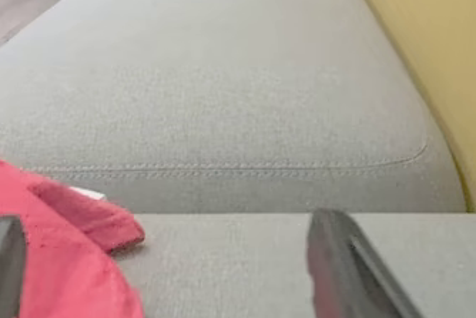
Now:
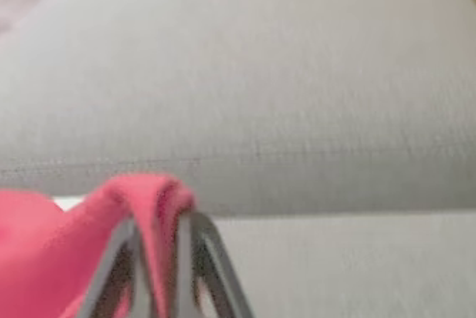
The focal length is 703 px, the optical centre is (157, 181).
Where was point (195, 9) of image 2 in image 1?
[152, 48]
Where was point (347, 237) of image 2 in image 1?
[264, 220]
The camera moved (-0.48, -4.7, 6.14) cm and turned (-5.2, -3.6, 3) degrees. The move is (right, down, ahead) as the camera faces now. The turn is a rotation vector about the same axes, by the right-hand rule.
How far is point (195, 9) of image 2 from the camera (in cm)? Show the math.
Same point in image 1: (152, 48)
Lens distortion: small
Corrected for the turn = (152, 48) rotated by (5.2, 3.6, -3) degrees = (188, -20)
Parallax in y = -20 − 9 = -29 px
Pixels from centre = -20 − 181 = -201 px
Depth = (focal length × move down − pixels from centre × move ahead) ÷ parallax = (703 × (-4.7) − (-201) × 6.14) ÷ (-29) = (-3304.1 − (-1234.14)) ÷ (-29) = -2069.96 ÷ (-29) = 71.4 cm
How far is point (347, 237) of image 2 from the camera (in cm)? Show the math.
Same point in image 1: (264, 220)
Lens distortion: small
Corrected for the turn = (264, 220) rotated by (5.2, 3.6, -3) degrees = (310, 149)
Parallax in y = 149 − 237 = -88 px
Pixels from centre = 149 − 181 = -32 px
Depth = (focal length × move down − pixels from centre × move ahead) ÷ parallax = (703 × (-4.7) − (-32) × 6.14) ÷ (-88) = (-3304.1 − (-196.48)) ÷ (-88) = -3107.62 ÷ (-88) = 35.3 cm
